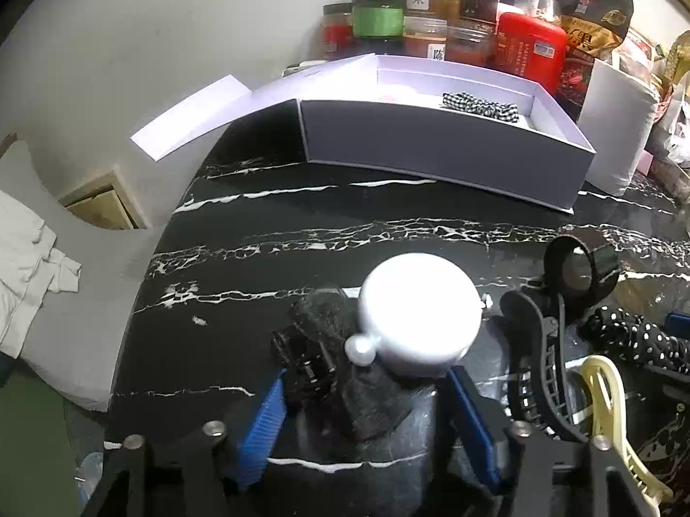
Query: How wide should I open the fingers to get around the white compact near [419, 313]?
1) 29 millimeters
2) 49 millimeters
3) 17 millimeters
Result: 2
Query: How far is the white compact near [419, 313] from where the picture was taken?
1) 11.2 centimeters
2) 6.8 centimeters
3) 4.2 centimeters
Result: 1
